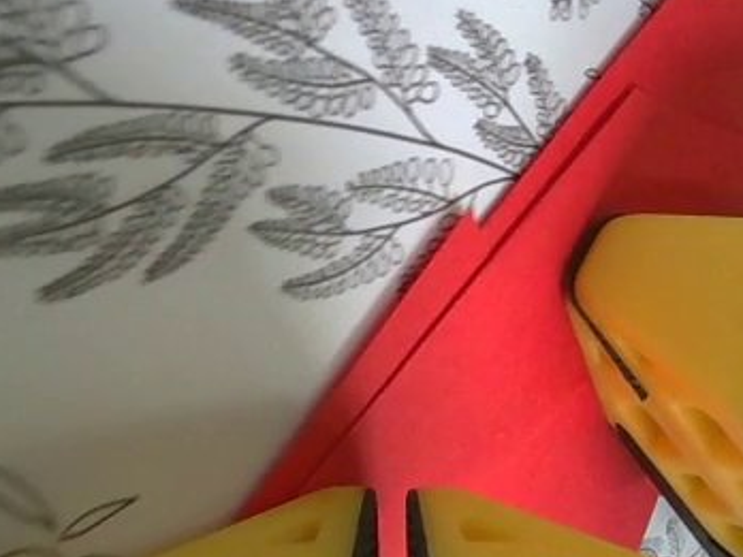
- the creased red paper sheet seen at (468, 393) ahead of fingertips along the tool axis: 2 centimetres
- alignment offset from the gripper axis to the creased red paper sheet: Right: 1 centimetre, up: 0 centimetres
